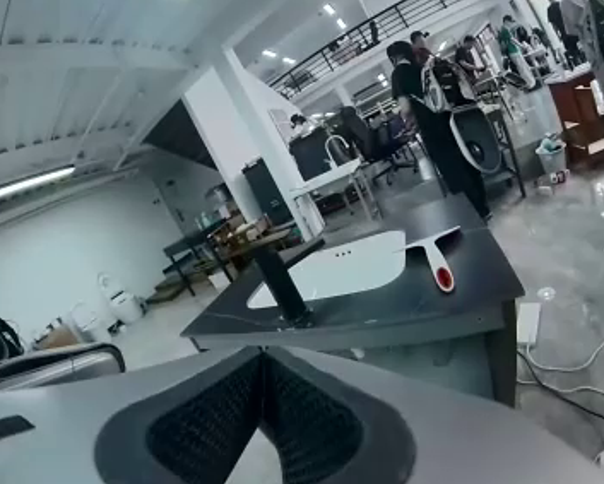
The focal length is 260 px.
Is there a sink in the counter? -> Yes, a white sink is set into the dark counter.
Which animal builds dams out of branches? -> Beavers build dams out of branches and mud.
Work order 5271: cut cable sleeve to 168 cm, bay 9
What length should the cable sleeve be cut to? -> 168 cm
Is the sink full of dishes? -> No, there are no dishes in the sink.
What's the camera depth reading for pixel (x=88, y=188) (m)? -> 3.87 m.
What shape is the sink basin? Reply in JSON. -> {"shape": "rounded rectangle"}
